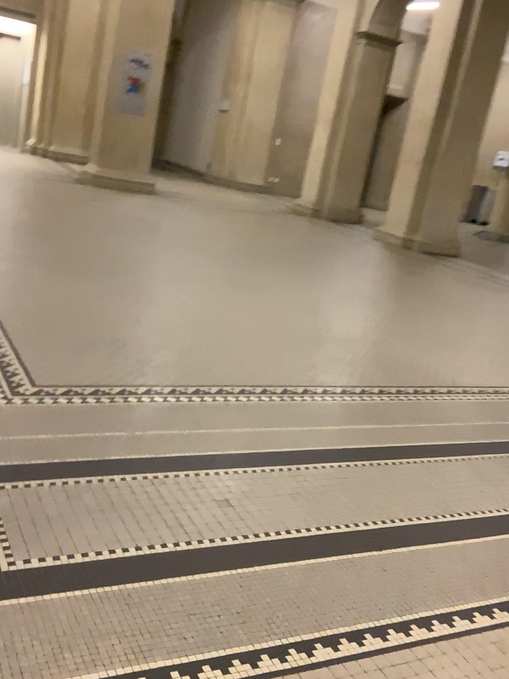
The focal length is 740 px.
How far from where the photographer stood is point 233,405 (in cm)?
342

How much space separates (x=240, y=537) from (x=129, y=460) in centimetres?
57

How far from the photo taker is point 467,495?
2.96 meters

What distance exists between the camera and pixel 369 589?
220 centimetres

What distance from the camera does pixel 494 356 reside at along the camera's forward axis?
16.3 feet

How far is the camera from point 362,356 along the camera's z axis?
4549 mm

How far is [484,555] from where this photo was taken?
2.51 m

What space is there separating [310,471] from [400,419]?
35.4 inches

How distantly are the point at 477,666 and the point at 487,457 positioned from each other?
1.56m

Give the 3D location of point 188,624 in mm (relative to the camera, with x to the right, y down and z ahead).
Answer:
(-167, 719, 1892)

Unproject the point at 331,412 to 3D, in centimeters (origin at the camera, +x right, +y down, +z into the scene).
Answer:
(37, 35, 356)

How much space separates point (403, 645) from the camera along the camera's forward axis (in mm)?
1983

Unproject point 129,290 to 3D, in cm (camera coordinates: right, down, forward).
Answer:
(-84, -33, 497)

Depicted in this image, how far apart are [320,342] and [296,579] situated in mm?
2606

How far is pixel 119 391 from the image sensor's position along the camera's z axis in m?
3.32

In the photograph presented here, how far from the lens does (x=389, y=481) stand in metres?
2.97
